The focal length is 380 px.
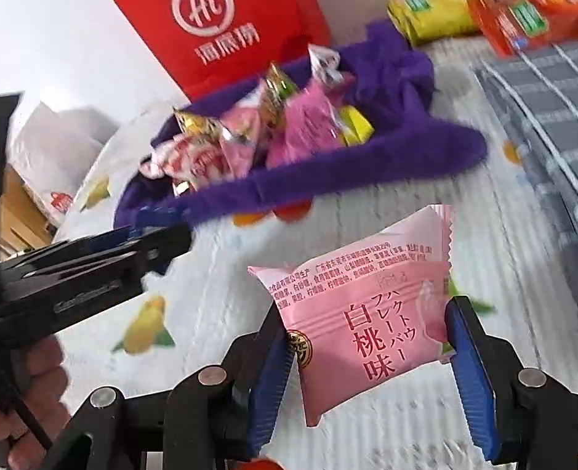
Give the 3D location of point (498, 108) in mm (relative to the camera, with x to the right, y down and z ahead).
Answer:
(175, -109, 274)

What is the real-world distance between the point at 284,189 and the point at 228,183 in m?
0.053

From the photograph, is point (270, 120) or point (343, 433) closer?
point (343, 433)

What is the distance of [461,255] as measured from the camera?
228 mm

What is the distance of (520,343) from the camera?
175mm

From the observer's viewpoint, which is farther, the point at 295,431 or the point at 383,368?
the point at 295,431

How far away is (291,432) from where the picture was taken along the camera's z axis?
0.695ft

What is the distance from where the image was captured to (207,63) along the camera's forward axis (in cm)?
49.5

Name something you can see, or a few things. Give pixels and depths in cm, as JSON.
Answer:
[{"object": "pink peach-flavour snack packet", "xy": [368, 309], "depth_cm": 10.3}, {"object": "purple towel", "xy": [365, 164], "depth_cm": 29.2}]

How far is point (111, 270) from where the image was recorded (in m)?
0.161

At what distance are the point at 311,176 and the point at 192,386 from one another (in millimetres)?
250

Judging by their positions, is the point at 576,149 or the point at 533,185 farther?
the point at 533,185

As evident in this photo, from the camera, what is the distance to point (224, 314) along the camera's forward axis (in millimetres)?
295

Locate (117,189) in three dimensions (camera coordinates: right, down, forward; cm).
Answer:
(-27.4, -6.5, 55.2)

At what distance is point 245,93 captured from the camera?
480mm

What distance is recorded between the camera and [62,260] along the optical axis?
0.704 feet

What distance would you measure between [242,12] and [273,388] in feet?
1.520

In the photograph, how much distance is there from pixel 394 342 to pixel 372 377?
12 millimetres
